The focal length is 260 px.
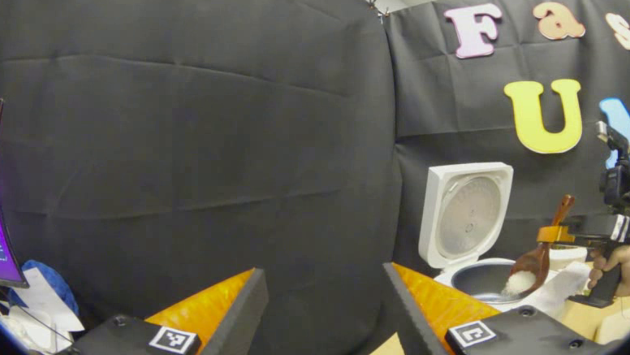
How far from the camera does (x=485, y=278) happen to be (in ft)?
1.755

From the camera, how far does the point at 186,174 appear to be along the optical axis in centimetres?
62.5

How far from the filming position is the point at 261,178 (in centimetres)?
79.3

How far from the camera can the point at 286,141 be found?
0.848m

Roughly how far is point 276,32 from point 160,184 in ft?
2.282

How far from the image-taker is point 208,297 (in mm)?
110

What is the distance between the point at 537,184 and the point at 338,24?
1.195 meters

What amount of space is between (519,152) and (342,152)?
759mm

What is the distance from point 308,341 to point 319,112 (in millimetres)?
1110

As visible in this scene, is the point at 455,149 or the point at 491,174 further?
the point at 455,149

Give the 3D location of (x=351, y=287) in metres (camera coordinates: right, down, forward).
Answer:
(0.165, 0.569, 1.077)

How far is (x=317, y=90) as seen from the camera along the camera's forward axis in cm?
93.0

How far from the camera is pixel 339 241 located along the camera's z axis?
3.366 feet

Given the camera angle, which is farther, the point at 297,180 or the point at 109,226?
the point at 297,180

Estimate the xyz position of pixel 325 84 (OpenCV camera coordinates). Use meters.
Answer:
(0.043, -0.417, 0.963)

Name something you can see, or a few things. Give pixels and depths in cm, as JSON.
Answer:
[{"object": "white rice cooker", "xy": [485, 275], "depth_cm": 53.8}]

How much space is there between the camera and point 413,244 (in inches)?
45.41

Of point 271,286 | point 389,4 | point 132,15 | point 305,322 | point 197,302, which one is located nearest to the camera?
point 197,302
